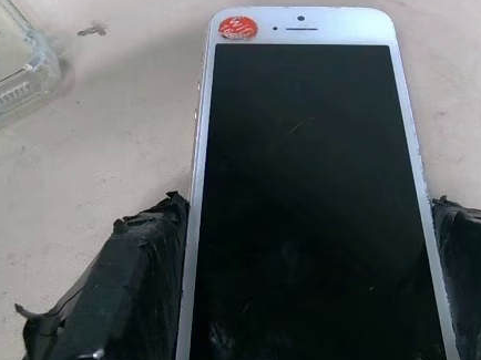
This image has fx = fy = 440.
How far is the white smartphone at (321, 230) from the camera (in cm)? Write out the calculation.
Real size ≈ 5.5 cm
Edge pixels: (186, 230), (433, 230)
Size in the image = 433 - 186 = 247 px
Distance from the camera = focal length · real size / size in the image = 440 · 5.5 / 247 = 9.8 cm
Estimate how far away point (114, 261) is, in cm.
6.9
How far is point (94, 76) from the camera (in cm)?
12.9
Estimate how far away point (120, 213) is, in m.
0.108
